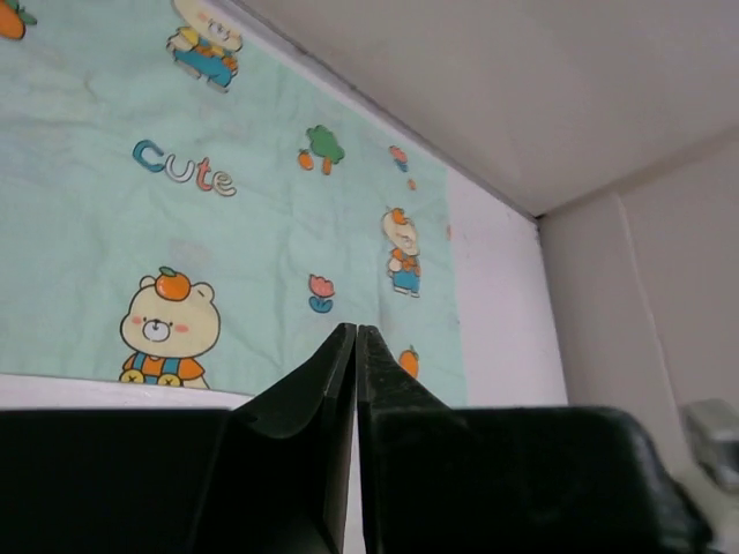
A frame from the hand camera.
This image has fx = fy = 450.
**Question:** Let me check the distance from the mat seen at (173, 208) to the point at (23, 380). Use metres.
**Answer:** 0.157 m

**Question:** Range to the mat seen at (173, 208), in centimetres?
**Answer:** 35.5 cm

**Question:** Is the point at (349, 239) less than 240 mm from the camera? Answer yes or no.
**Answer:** no

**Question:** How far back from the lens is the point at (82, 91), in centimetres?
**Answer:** 32.9 cm

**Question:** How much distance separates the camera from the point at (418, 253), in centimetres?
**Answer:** 57.1 cm

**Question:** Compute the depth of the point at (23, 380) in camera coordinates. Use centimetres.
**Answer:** 25.9 cm

